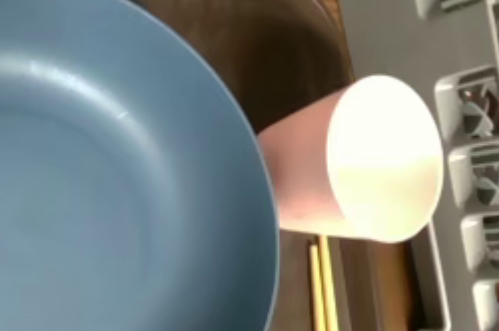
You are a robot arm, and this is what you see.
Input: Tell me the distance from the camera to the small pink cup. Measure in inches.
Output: 12.5 inches
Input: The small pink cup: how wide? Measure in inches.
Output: 3.3 inches
